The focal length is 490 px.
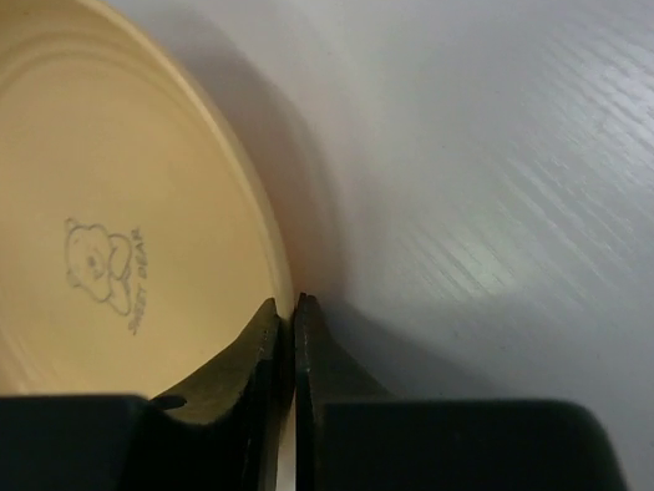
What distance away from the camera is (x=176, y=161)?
15.6 cm

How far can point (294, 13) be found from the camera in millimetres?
141

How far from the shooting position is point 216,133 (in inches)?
4.96

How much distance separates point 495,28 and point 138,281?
14.1 centimetres

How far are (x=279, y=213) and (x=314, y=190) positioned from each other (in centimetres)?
1.5

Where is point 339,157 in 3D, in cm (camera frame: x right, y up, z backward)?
(0.3, 2.4, -13.4)

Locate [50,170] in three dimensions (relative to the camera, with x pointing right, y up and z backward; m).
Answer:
(-0.108, 0.029, -0.186)

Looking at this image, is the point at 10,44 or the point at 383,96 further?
the point at 10,44

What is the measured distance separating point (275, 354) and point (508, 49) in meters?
0.084

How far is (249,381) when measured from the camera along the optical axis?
0.086m

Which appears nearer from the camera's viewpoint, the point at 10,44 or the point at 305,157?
the point at 305,157

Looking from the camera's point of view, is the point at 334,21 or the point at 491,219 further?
the point at 334,21

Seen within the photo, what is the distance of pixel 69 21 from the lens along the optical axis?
0.485ft

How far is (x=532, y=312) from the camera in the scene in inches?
4.11

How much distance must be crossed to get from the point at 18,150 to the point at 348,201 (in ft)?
0.468

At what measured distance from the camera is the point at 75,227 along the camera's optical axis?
0.622ft

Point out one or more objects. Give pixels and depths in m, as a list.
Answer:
- plain tan-orange plate (71, 191): 0.185 m

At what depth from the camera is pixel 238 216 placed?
0.146m
